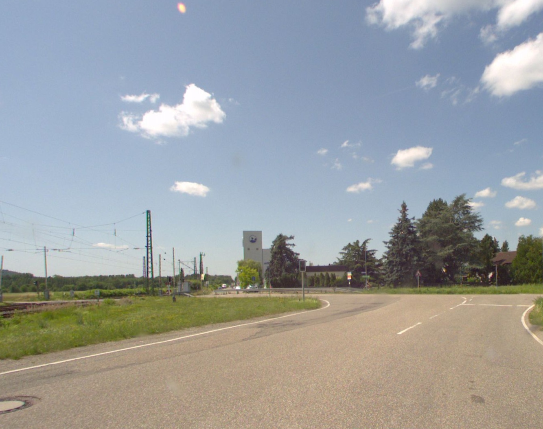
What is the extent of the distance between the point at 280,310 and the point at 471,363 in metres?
14.0

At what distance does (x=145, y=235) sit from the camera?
54.0 metres

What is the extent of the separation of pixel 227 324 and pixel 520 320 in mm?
10563

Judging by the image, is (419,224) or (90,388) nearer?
(90,388)

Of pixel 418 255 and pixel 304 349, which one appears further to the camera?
pixel 418 255

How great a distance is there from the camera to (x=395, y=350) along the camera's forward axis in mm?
7808

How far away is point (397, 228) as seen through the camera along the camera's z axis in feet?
211

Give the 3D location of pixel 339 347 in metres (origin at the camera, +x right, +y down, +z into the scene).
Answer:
(1.50, 2.88, 8.30)

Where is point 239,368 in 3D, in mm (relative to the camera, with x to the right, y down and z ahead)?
(-526, 2604, 6713)

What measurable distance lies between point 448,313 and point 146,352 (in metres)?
12.1

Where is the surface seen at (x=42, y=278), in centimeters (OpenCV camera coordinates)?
(-3140, 946, 6304)

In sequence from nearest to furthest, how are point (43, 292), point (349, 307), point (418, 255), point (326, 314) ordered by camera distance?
point (326, 314) → point (349, 307) → point (418, 255) → point (43, 292)

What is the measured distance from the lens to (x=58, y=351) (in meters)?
9.90

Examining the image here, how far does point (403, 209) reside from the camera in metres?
64.3

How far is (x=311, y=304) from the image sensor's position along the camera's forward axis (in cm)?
2263

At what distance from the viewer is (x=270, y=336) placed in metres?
10.5

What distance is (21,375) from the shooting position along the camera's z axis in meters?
6.99

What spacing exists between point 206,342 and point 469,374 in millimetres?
6492

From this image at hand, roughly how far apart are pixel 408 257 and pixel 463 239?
11665 mm

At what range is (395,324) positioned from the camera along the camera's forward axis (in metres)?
12.3

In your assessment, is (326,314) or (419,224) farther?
(419,224)

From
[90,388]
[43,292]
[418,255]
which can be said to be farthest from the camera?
[43,292]

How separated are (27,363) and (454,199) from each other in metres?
70.4
